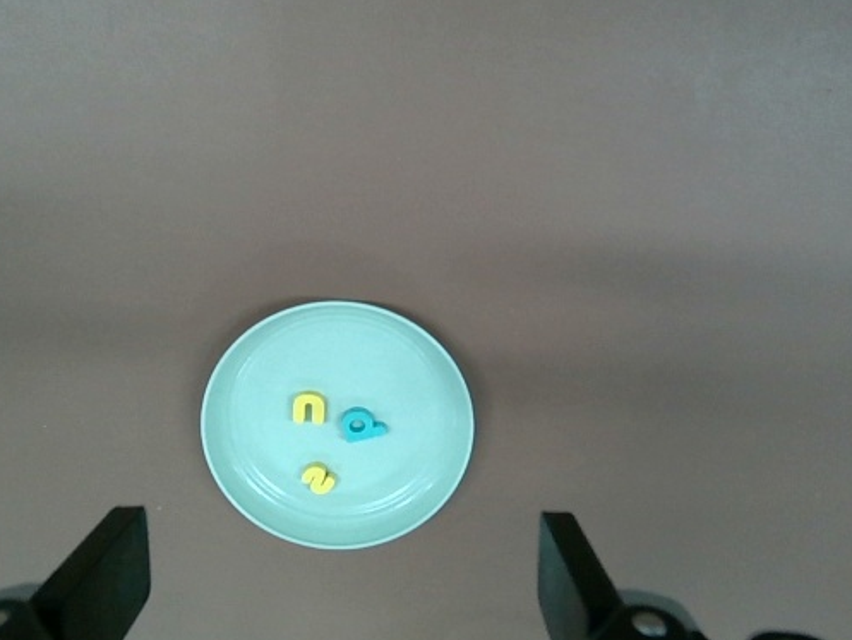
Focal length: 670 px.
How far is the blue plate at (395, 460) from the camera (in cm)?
48.7
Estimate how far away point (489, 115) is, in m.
0.450
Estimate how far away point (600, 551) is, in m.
0.536
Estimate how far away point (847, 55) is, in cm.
44.1
